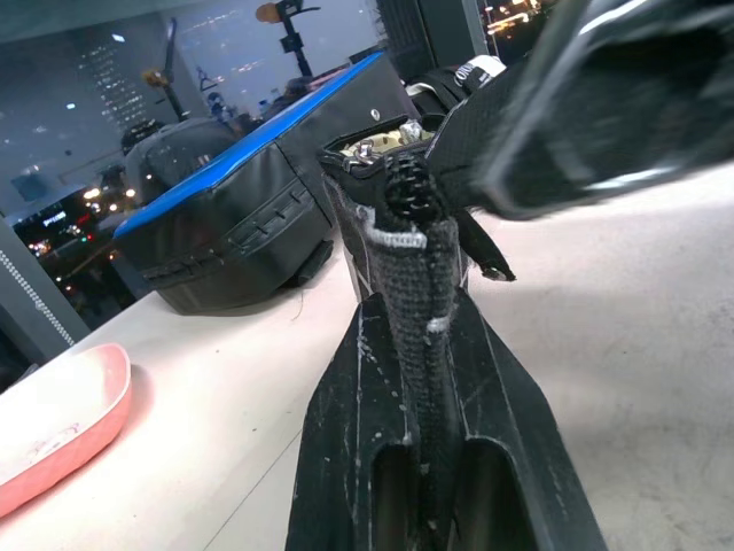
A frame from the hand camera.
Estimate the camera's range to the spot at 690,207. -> ~28.0 centimeters
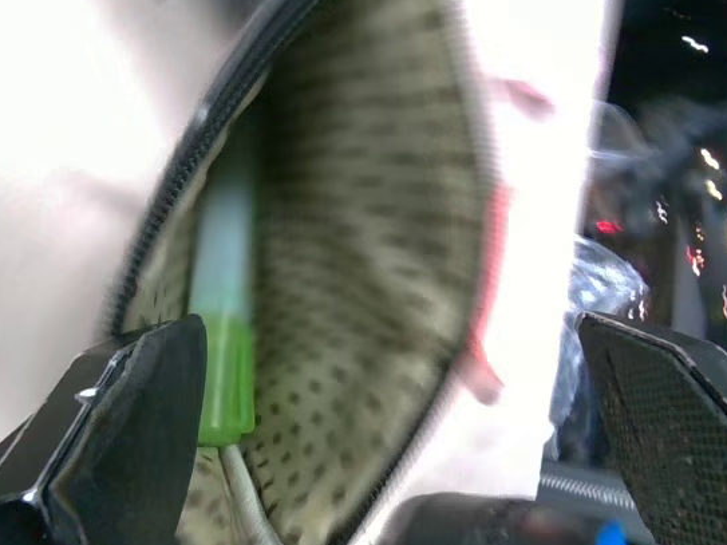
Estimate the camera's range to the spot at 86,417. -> ~5.9 centimeters
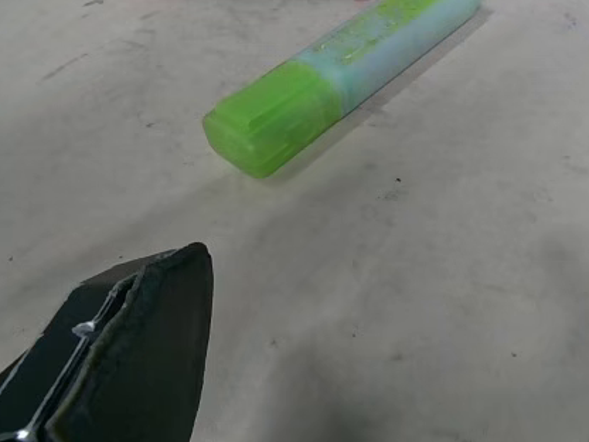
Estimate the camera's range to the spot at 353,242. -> ~13.5 centimeters
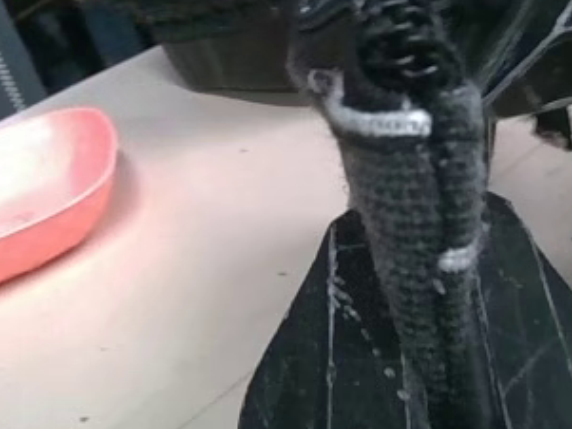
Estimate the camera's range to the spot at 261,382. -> ~6.8 centimeters
